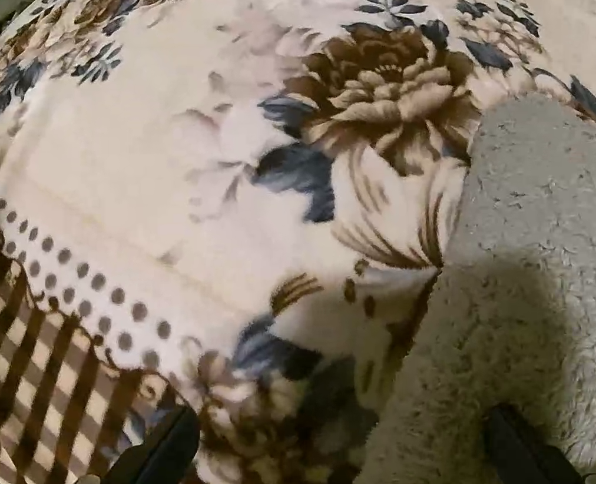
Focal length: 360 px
Operator: Point 105,203 — depth?
Robot: ~8.0in
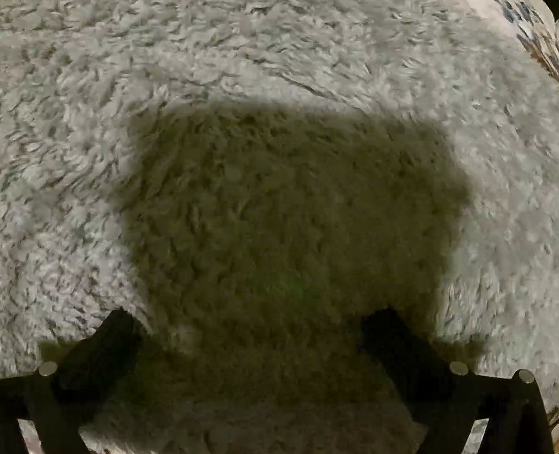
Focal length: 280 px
Operator: The fluffy pale grey towel @ 203,120 — depth?
Robot: ~4.0in
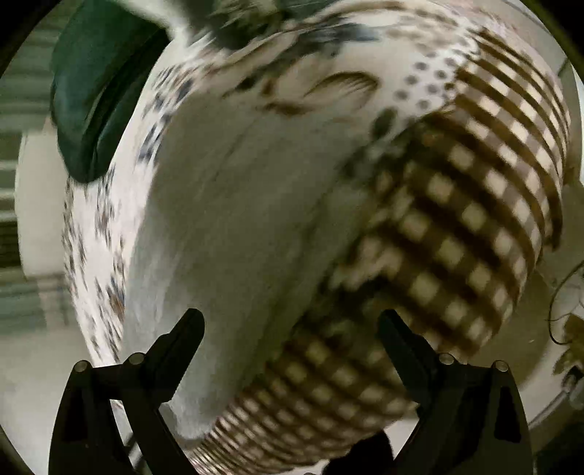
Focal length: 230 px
Operator: Point 137,211 — depth?
Robot: ~13.1in
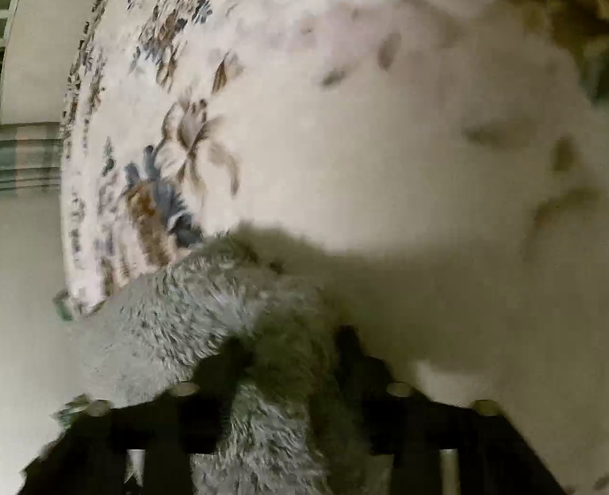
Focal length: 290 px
Operator: Point 319,183 — depth?
Robot: ~4.9in
